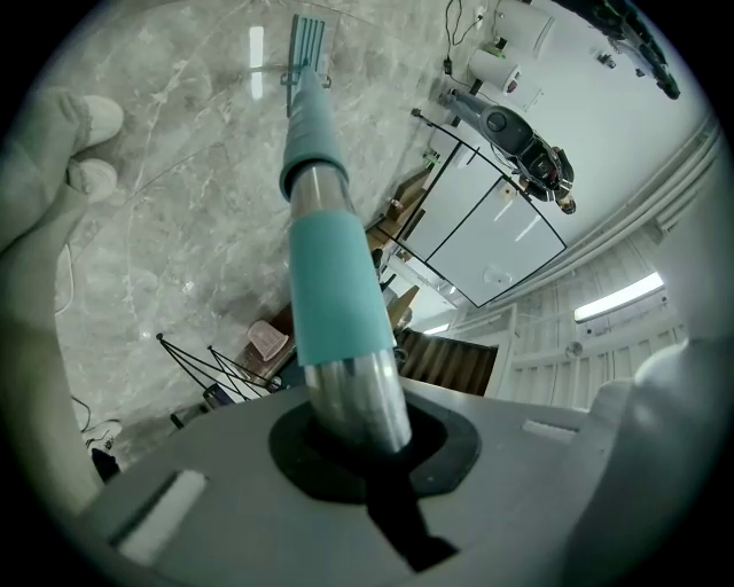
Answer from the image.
From where the picture was taken, point (273, 229) is about 0.78 m away.
distance from point (382, 173) to point (325, 375) is roughly 1.70 m
The distance between the lens and point (460, 208) is 2.46 m.
A string stretched from point (273, 229) to point (460, 208) would measure 2.79 m.
Point (325, 375) sits 0.06 m from the camera.
The picture puts point (279, 140) at a depth of 0.46 m.
Of point (435, 260) and point (445, 357), nearest the camera position is point (435, 260).
The picture puts point (382, 173) at a depth of 1.37 m.
